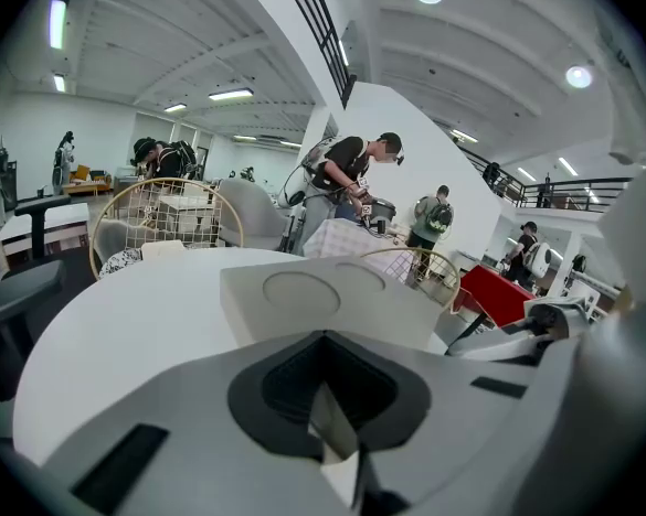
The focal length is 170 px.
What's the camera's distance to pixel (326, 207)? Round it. 1.3m
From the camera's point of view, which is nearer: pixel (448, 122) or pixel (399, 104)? pixel (399, 104)
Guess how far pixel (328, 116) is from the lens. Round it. 2.3m
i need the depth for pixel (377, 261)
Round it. 1.0m
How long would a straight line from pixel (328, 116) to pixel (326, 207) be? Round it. 2.3m
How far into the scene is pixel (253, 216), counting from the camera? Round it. 0.8m
